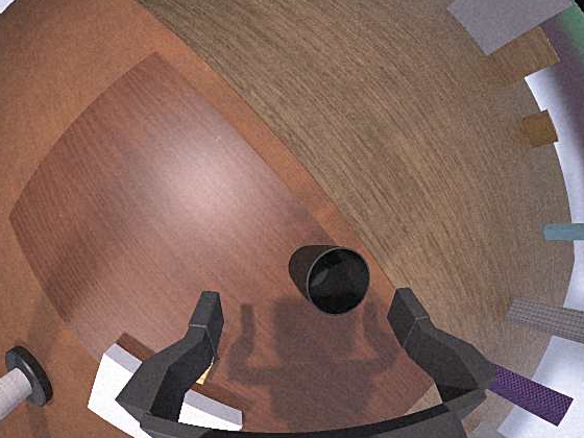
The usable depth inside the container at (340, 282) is 0.07 metres.
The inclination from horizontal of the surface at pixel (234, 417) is 89 deg.
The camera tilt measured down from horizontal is 77 deg.
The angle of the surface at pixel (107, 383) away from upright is 90 deg.
